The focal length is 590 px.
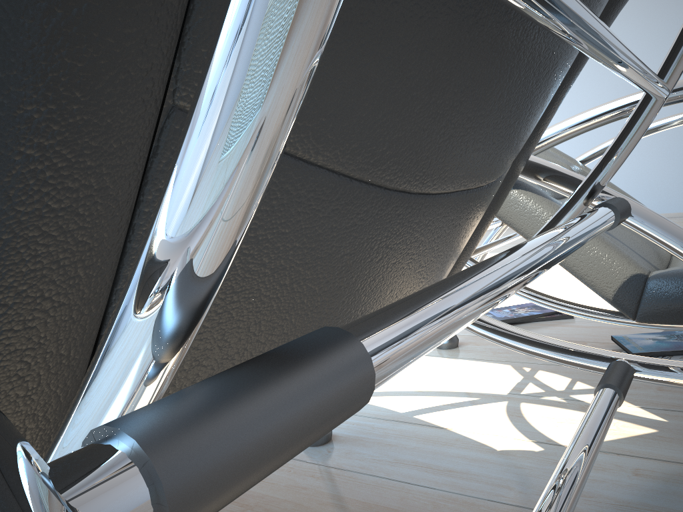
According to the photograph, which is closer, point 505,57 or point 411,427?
point 505,57

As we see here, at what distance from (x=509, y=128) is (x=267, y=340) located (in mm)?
237

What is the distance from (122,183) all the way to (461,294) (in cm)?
16

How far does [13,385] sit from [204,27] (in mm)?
170

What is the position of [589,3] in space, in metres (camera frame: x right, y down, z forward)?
(0.18, -0.18, 0.42)

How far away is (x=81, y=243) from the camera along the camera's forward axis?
24 centimetres

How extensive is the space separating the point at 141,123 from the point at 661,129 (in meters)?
1.62

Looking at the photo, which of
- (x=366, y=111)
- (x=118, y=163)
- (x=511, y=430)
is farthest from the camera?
(x=511, y=430)

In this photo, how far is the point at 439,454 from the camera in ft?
4.00

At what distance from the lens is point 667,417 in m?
1.28

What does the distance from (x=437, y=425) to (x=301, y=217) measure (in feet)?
3.77

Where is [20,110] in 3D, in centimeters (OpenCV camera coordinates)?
(-10, -5, 19)

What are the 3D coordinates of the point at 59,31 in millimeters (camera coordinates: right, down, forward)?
(-87, -69, 183)

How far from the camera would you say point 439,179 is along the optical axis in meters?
0.39

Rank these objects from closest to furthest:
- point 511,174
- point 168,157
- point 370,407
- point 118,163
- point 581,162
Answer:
point 118,163
point 168,157
point 511,174
point 370,407
point 581,162

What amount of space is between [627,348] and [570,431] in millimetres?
535

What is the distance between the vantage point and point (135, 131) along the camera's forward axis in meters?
0.23

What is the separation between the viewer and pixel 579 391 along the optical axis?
4.84 feet

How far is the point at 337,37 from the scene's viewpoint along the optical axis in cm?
26

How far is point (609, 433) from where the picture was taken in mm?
1233

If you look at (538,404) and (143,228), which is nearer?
(143,228)

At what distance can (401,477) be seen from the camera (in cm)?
114

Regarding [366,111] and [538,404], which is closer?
[366,111]
